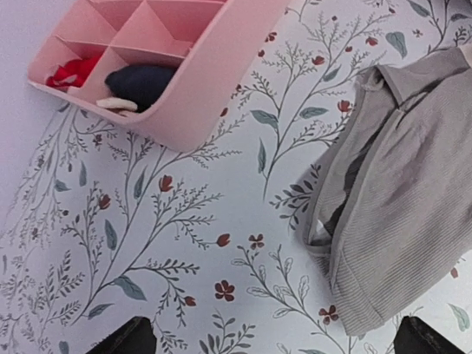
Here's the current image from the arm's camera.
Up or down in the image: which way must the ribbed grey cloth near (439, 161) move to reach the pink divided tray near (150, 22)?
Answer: up
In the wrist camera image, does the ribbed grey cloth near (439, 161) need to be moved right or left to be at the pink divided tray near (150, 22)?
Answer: left
